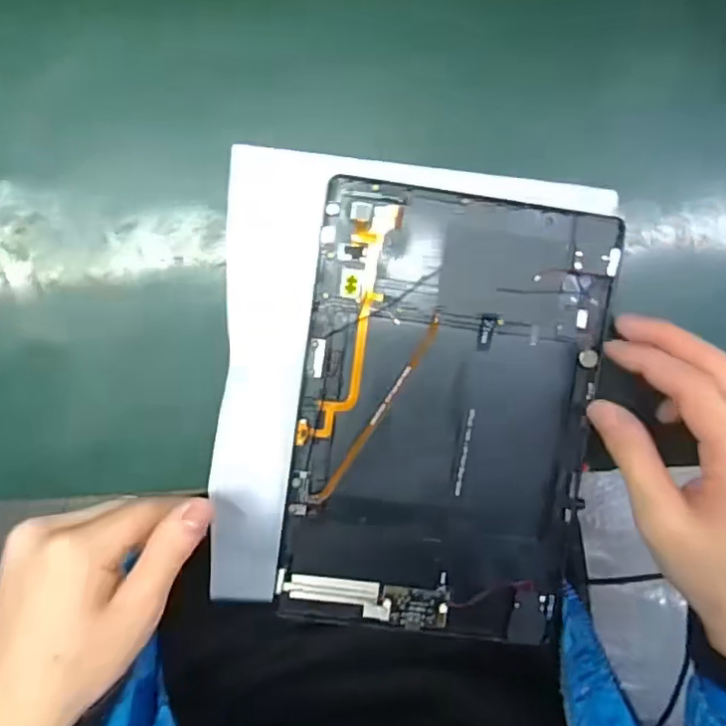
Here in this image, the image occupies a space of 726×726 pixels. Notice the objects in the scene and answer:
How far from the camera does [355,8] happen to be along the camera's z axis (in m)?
0.384

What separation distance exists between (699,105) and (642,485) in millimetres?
205

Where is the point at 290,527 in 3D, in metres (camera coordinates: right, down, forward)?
(-0.039, 0.089, 0.330)

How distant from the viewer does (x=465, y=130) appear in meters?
0.397

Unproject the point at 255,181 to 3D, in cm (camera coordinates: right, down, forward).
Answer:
(-5.5, -9.2, 31.0)

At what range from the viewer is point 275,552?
330mm

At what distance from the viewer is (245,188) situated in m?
0.310

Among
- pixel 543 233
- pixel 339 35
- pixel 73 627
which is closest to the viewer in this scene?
pixel 73 627

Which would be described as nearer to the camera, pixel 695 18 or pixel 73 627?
pixel 73 627

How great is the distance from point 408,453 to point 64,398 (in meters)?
0.182

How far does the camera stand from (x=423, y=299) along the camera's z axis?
320mm

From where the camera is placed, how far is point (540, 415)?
0.332m

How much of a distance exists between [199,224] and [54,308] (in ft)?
0.284

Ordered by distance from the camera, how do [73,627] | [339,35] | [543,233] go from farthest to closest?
1. [339,35]
2. [543,233]
3. [73,627]

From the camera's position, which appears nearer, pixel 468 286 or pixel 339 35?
pixel 468 286

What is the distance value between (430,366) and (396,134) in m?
0.173

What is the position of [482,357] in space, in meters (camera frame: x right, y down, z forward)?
(0.064, -0.003, 0.326)

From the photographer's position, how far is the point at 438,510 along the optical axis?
0.333m

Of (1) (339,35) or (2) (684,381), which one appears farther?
(1) (339,35)

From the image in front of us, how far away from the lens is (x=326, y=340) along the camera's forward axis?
0.320m

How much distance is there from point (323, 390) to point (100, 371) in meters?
0.116

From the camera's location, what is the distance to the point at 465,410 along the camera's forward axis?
32.9cm

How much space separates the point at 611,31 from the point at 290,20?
0.620 ft
